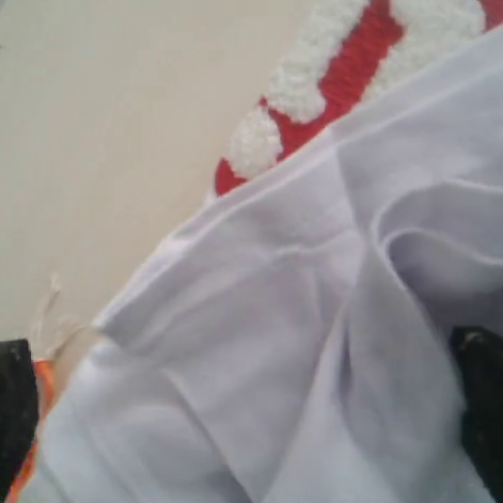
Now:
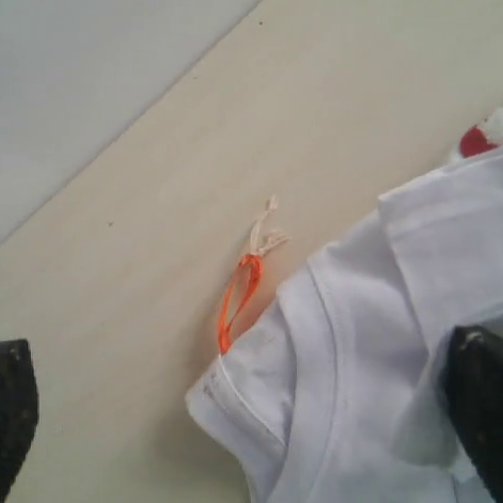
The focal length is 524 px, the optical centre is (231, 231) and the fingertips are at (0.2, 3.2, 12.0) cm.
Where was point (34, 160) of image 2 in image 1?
out of view
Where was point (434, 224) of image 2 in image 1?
[188, 315]
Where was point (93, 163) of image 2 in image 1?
out of view
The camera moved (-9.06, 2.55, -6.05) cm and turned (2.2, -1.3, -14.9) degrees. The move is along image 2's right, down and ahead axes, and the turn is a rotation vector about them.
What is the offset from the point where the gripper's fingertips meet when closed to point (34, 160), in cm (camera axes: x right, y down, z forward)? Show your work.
Match in image 1: out of view, so can't triangulate
Depth by eye: about 30.4 cm
Right of the camera = (x - centre x) * depth / focal length = (34 - 231) * 30.4 / 524 = -11.4 cm
Down from the camera = (y - centre y) * depth / focal length = (160 - 231) * 30.4 / 524 = -4.1 cm
Offset = (right, down, depth) - fingertips = (-11.4, -4.1, 30.4) - (0.2, 3.2, 12.0) = (-11.6, -7.3, 18.4) cm
Is that point where the fingertips would close? no
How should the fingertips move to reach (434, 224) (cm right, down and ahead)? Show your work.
Match in image 1: (188, 315)
Lens distortion: small
Corrected for the turn = (188, 315) rotated by (-2.2, 1.3, 14.9) degrees = (177, 323)
Parallax in x = 177 - 434 = -257 px
Pixels from centre = 177 - 231 = -54 px
Depth = (focal length * move right - pixels from centre * move ahead) / parallax = (524 * (-9.06) - (-54) * (-6.05)) / (-257) = (-4747.44 - 326.7) / (-257) = -5074.14 / (-257) = 19.7 cm
Right of the camera = (x - centre x) * depth / focal length = (434 - 231) * 19.7 / 524 = 7.6 cm
Down from the camera = (y - centre y) * depth / focal length = (224 - 231) * 19.7 / 524 = -0.3 cm
Offset = (right, down, depth) - fingertips = (7.6, -0.3, 19.7) - (0.2, 3.2, 12.0) = (7.4, -3.5, 7.7) cm
Is that point where the fingertips would close? no
